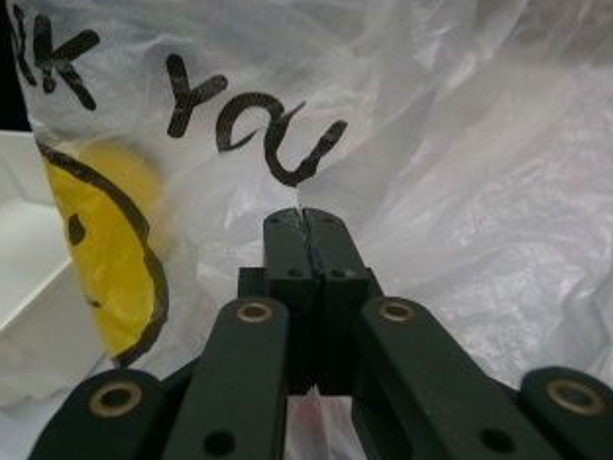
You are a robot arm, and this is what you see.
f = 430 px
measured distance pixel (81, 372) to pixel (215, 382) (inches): 10.1
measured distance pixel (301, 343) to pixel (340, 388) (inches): 0.5
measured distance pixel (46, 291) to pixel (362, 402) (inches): 8.2
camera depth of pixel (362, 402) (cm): 7.9
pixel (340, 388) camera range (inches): 3.4
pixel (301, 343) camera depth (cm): 8.4
